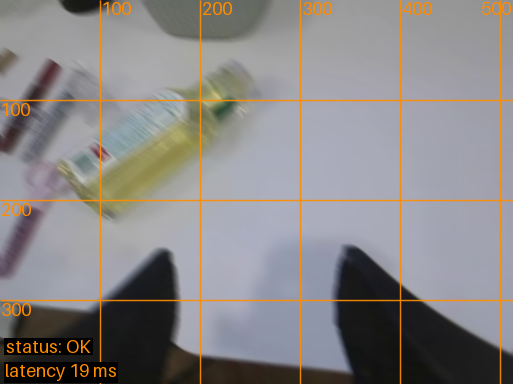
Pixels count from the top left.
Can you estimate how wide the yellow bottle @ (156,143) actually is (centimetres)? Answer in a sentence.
In reality, the yellow bottle @ (156,143) is 7.1 centimetres wide.

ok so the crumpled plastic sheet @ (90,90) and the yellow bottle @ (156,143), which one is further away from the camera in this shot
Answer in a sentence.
Comparing how far the crumpled plastic sheet @ (90,90) and the yellow bottle @ (156,143) are from the camera, the farther is the crumpled plastic sheet.

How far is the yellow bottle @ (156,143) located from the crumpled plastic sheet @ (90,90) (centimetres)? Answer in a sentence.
The yellow bottle @ (156,143) and the crumpled plastic sheet @ (90,90) are 14.9 centimetres apart.

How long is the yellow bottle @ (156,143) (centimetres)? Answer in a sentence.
In real life, the yellow bottle @ (156,143) is about 19.9 centimetres long.

